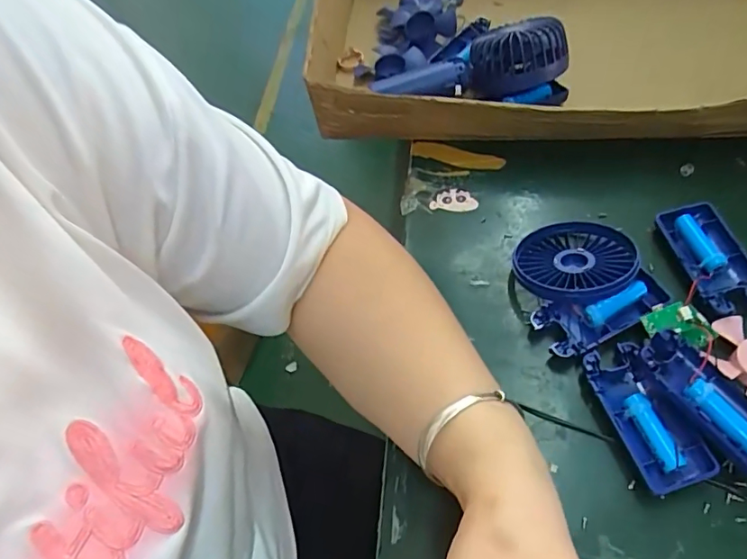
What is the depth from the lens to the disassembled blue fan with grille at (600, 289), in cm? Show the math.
Opposite edges: (544, 226), (617, 335)
Actual span across the view ≈ 9.4 cm
Span in the image = √((617 - 544)² + (335 - 226)²) = 131 px
Focal length ≈ 500 px
Depth = focal length × actual span / span in the image = 500 × 9.4 / 131 = 35.9 cm
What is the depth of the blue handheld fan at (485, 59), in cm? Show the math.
Opposite edges: (372, 82), (553, 91)
Actual span across the view ≈ 16.2 cm
Span in the image = √((553 - 372)² + (91 - 82)²) = 181 px
Depth = focal length × actual span / span in the image = 500 × 16.2 / 181 = 44.8 cm
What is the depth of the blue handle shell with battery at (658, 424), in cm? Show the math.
Opposite edges: (595, 349), (679, 490)
Actual span across the view ≈ 10.2 cm
Span in the image = √((679 - 595)² + (490 - 349)²) = 164 px
Depth = focal length × actual span / span in the image = 500 × 10.2 / 164 = 31.1 cm
